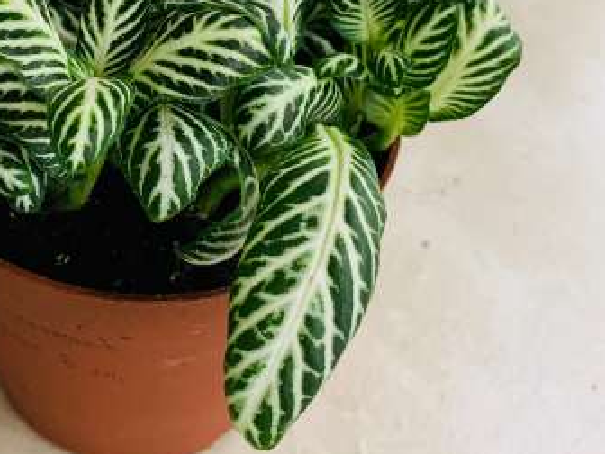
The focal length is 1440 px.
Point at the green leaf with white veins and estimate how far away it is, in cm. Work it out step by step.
Position in the image: (301, 281)
Endpoints: (254, 444), (341, 134)
Span in pixels = √((341 − 254)² + (444 − 134)²) = 322 px
Real span ≈ 7.6 cm
Depth = focal length × real span / span in pixels = 1440 × 7.6 / 322 = 34.0 cm
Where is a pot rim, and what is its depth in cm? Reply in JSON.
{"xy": [108, 294], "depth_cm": 39.1}
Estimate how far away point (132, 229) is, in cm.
42.2
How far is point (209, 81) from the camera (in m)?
0.360
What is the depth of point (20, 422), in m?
0.496
